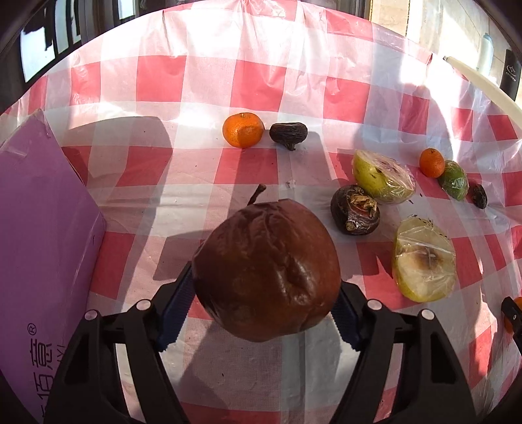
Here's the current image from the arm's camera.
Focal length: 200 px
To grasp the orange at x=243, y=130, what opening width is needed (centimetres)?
Just about 4.2 cm.

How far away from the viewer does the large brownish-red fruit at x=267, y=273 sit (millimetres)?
I'd say 68 mm.

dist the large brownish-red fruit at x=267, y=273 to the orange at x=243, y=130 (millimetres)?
Roughly 157 mm in a straight line.

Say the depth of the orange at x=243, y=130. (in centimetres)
18.5 cm from the camera.

